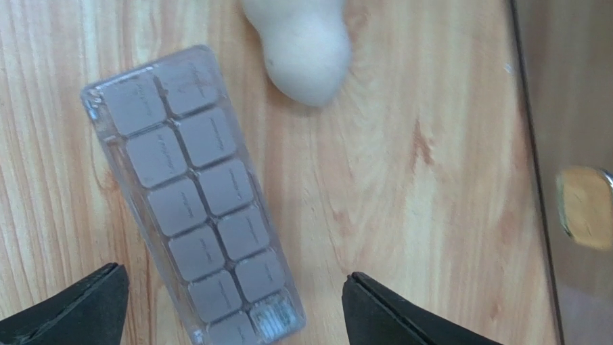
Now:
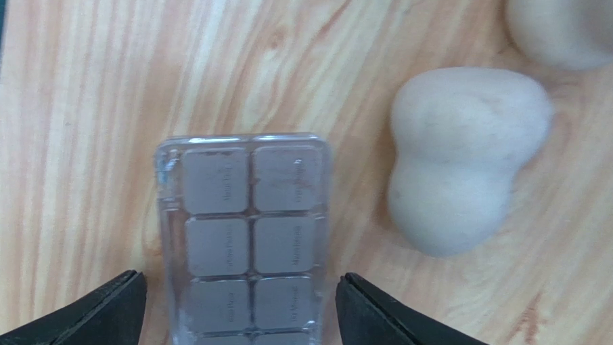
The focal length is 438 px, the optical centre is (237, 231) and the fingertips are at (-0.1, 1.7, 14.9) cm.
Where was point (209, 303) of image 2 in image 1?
[168, 207]
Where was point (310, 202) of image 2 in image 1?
[213, 95]
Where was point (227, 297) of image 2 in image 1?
[180, 196]
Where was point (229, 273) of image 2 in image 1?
[174, 175]
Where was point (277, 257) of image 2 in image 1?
[206, 149]
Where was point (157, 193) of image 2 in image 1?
[94, 130]
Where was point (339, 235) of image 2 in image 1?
[248, 123]
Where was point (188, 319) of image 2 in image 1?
[156, 228]
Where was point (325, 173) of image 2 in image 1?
[215, 71]
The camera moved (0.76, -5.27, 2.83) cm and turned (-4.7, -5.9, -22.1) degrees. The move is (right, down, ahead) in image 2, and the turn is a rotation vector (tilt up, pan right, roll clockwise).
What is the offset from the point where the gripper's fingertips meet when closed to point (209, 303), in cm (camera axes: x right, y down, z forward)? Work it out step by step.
Match in image 1: (168, 207)
Lens distortion: small
Corrected for the turn = (168, 207) rotated by (4.7, 5.9, 22.1) degrees = (233, 156)
Parallax in y = 156 − 303 = -147 px
Pixels from centre = 156 − 231 = -75 px
Depth = (focal length × move down − pixels from centre × move ahead) / parallax = (438 × (-5.27) − (-75) × 2.83) / (-147) = (-2308.26 − (-212.25)) / (-147) = -2096.01 / (-147) = 14.3 cm
Right of the camera = (x − centre x) × depth / focal length = (209 − 237) × 14.3 / 438 = -0.9 cm
Down from the camera = (y − centre y) × depth / focal length = (303 − 231) × 14.3 / 438 = 2.4 cm
Offset = (right, down, depth) − fingertips = (-0.9, 2.4, 14.3) − (-0.1, 1.7, 14.9) = (-0.8, 0.7, -0.6) cm
Between the fingers? yes
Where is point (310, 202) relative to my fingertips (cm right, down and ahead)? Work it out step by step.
Match in image 1: (213, 95)
Lens distortion: small
Corrected for the turn = (213, 95) rotated by (4.7, 5.9, 22.1) degrees = (319, 64)
Parallax in y = 64 − 202 = -138 px
Pixels from centre = 64 − 231 = -167 px
Depth = (focal length × move down − pixels from centre × move ahead) / parallax = (438 × (-5.27) − (-167) × 2.83) / (-138) = (-2308.26 − (-472.61)) / (-138) = -1835.65 / (-138) = 13.3 cm
Right of the camera = (x − centre x) × depth / focal length = (310 − 237) × 13.3 / 438 = 2.2 cm
Down from the camera = (y − centre y) × depth / focal length = (202 − 231) × 13.3 / 438 = -0.9 cm
Offset = (right, down, depth) − fingertips = (2.2, -0.9, 13.3) − (-0.1, 1.7, 14.9) = (2.3, -2.6, -1.6) cm
Between the fingers? no
